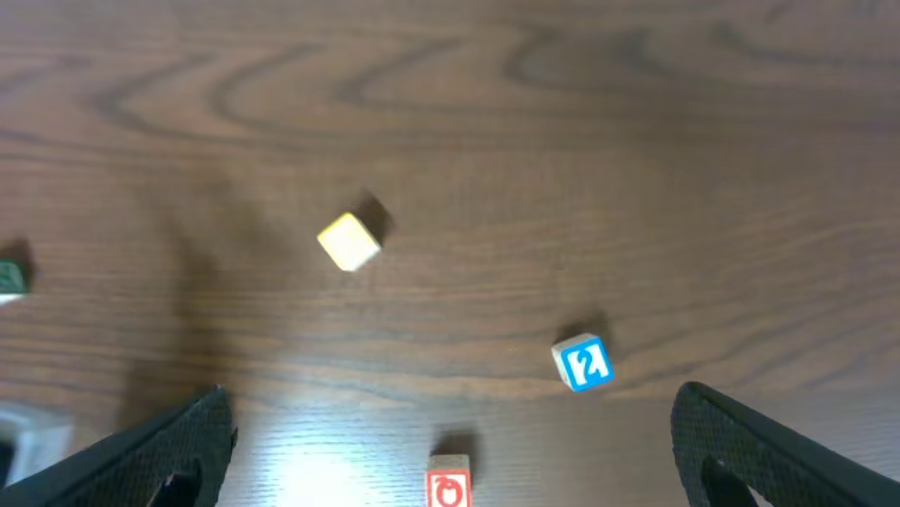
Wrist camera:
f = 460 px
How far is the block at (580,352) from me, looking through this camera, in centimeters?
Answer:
roughly 31.1 cm
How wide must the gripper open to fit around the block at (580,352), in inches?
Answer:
roughly 1.4 in
